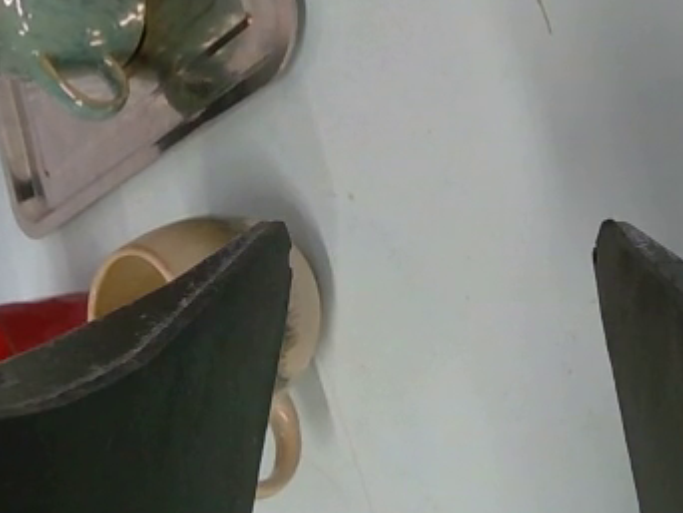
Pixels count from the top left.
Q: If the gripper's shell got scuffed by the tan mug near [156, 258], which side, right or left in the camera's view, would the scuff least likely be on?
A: right
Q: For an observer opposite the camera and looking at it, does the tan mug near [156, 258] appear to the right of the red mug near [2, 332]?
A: no
